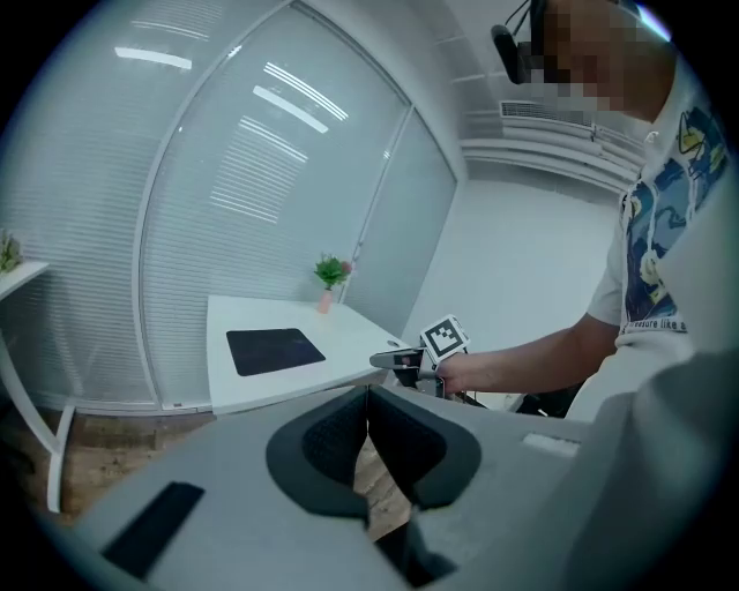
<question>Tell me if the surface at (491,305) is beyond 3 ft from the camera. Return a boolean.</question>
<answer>True</answer>
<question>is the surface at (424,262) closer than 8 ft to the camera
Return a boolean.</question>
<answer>True</answer>
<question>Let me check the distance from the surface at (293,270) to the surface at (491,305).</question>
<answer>6.3 ft</answer>
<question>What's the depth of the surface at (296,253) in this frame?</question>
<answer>2.9 ft</answer>
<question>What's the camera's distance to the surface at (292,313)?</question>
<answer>2.6 ft</answer>
